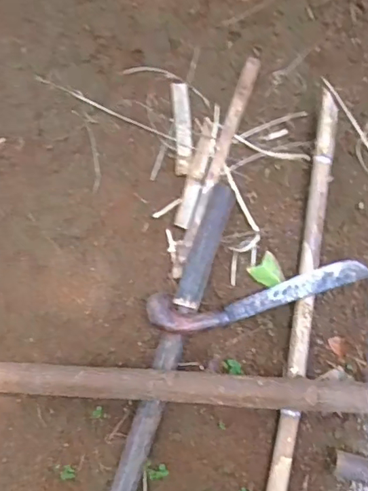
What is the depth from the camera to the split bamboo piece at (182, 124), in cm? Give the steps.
Edge pixels: (179, 82), (185, 175)
True size across the line of sight ≈ 17.6 cm
Size in the image = √((185 - 179)² + (175 - 82)²) = 93 px
Focal length ≈ 520 px
Depth = focal length × true size / size in the image = 520 × 17.6 / 93 = 98.4 cm
